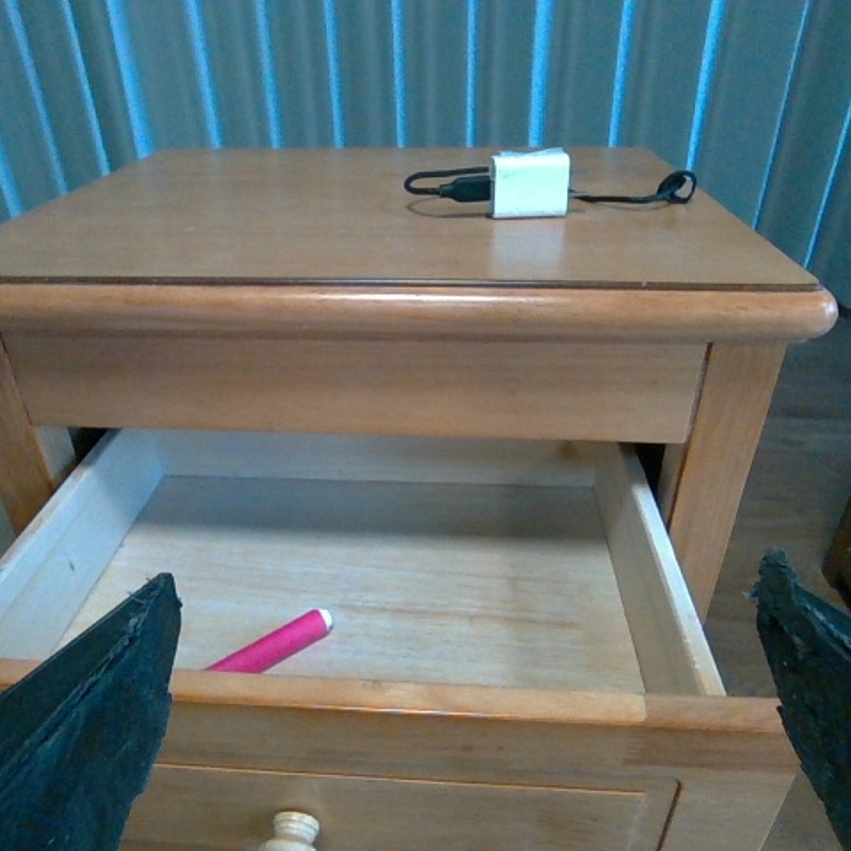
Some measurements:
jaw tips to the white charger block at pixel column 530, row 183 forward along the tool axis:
388 mm
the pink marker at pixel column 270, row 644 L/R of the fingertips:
Left
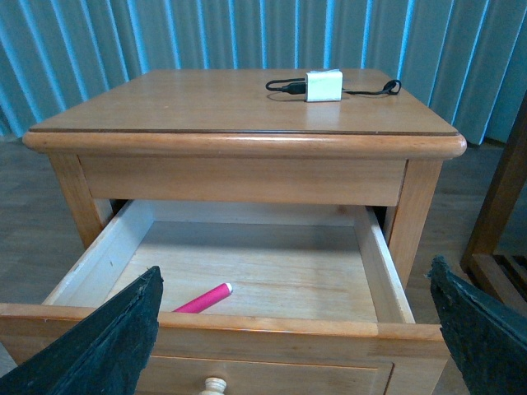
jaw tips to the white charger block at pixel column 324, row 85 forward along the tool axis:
388 mm
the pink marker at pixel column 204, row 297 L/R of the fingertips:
Left
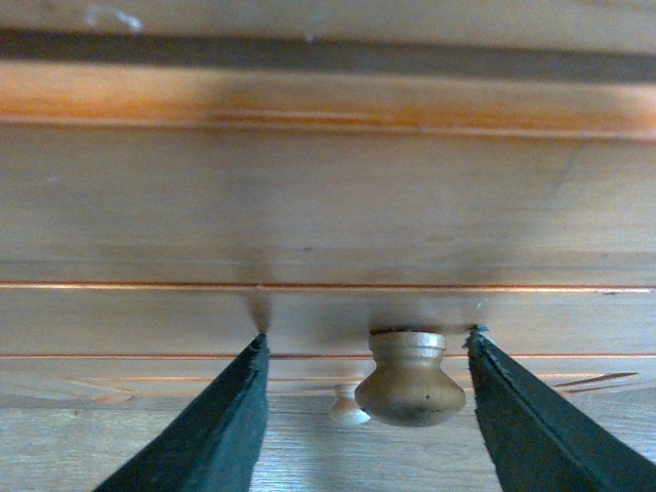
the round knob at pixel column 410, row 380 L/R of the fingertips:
Right
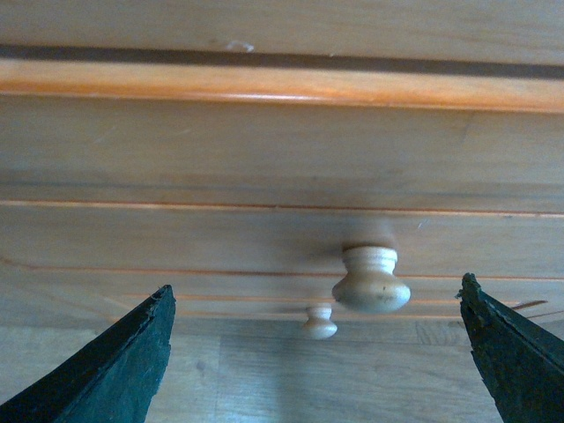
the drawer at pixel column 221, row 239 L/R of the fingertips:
Left
